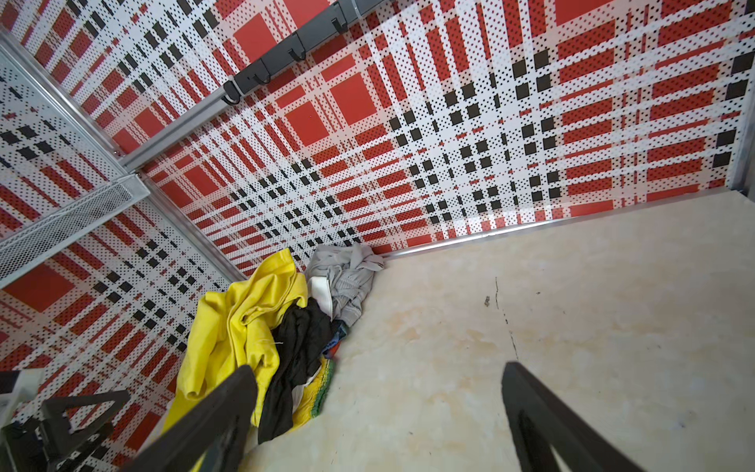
What's the spacing between the jaw tips and the black garment at column 305, row 331 (centimeters)? Digits only.
41.0
